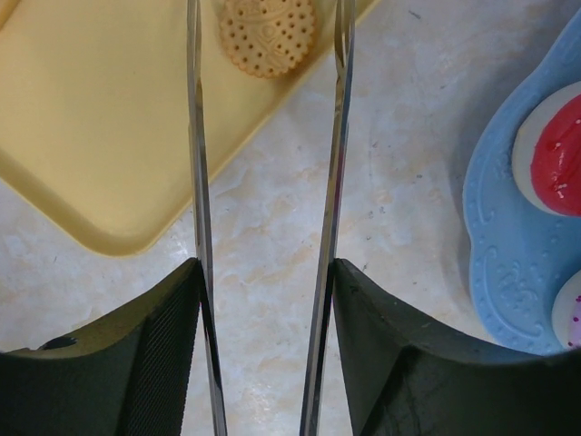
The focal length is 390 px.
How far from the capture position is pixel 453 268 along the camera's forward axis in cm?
24.9

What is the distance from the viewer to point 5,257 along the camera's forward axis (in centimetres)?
25.4

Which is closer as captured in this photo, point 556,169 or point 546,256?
point 556,169

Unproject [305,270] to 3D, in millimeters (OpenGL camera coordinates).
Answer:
(9, -33, -252)

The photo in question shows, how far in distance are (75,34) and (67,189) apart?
0.296ft

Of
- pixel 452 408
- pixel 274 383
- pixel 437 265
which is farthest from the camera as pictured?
pixel 274 383

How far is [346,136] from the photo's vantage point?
223 mm

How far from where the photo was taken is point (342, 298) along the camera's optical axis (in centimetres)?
13.2

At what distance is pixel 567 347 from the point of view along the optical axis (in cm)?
23.5

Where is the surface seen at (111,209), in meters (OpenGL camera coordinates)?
(-0.112, 0.005, -0.238)

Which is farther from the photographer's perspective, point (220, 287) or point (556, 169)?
point (220, 287)

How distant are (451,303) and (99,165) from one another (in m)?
0.237

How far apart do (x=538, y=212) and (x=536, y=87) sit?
7.2 cm

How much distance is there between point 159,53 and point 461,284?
8.91 inches

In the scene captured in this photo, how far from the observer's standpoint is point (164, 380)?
93 millimetres

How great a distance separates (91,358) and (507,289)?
24.7 cm

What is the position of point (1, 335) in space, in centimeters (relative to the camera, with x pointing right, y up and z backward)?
(-21.6, -8.8, -27.7)

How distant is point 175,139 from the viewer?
0.731 feet

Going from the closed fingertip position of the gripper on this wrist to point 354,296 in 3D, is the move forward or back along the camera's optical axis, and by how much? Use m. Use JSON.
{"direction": "back", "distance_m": 0.033}

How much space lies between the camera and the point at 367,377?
101mm

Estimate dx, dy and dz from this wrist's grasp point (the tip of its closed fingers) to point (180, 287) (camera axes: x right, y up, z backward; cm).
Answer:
(-2.2, -0.1, 3.9)

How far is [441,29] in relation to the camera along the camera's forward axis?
20.4cm

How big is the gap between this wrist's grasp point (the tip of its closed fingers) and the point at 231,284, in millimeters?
115

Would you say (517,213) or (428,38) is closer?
(428,38)

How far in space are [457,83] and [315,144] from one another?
3.19 inches

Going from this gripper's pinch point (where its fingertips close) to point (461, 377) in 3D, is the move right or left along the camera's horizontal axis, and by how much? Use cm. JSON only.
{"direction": "right", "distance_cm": 3.2}

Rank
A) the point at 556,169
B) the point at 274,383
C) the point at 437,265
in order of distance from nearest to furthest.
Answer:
1. the point at 556,169
2. the point at 437,265
3. the point at 274,383
